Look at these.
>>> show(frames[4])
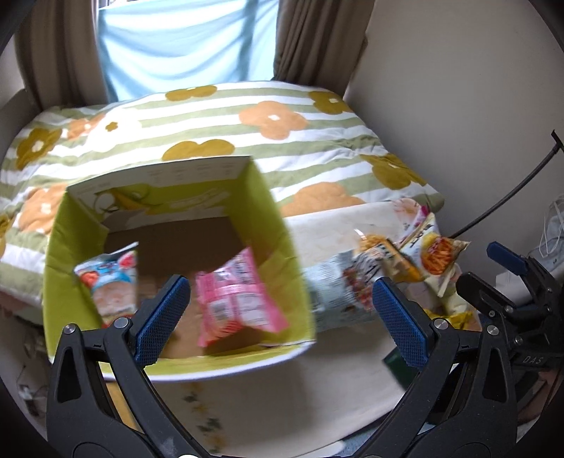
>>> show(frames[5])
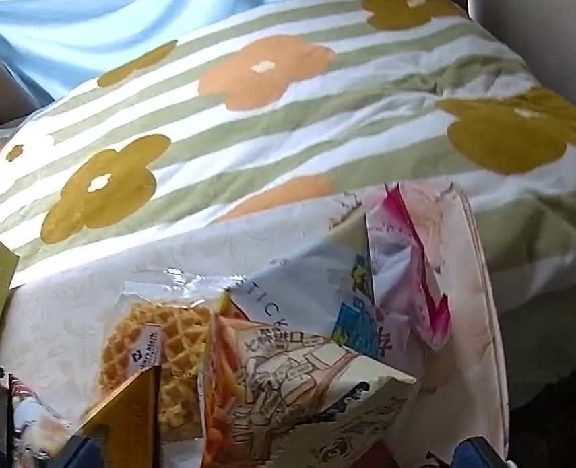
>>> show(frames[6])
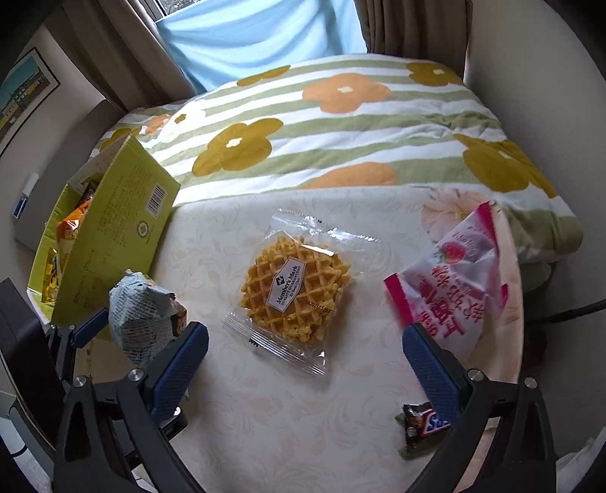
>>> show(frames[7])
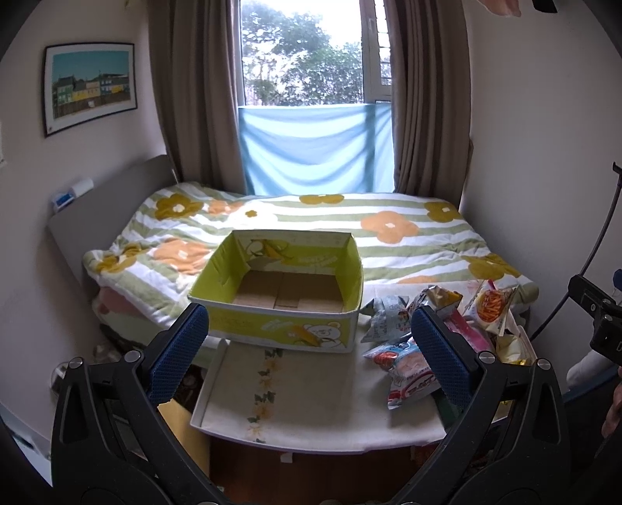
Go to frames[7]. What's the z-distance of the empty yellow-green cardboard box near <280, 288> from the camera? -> 0.575 metres
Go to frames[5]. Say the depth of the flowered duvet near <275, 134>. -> 0.691 metres
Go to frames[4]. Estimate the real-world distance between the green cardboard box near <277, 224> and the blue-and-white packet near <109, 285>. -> 0.225 metres
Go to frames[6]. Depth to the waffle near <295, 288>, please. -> 0.175 metres
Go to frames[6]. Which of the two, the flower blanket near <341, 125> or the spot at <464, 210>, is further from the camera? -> the flower blanket near <341, 125>
